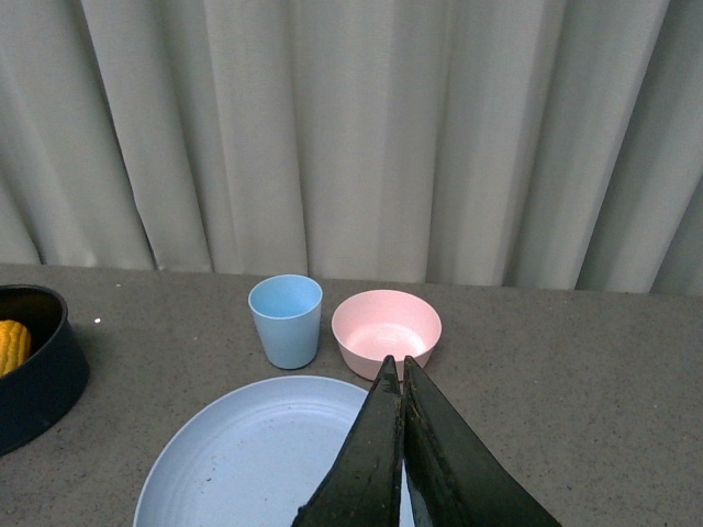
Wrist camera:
Input: Please determine whether the surface at (142, 142) is closer to the camera than the blue plate @ (253, 450).
Output: nope
Input: What's the distance to the surface at (486, 64) from the camera position?
Output: about 48.5cm
Input: From the surface at (576, 469), how far is the blue plate @ (253, 450)?
Output: about 28.6cm
Input: Given the surface at (576, 469) and the surface at (380, 47), return the one closer to the camera.
Output: the surface at (576, 469)
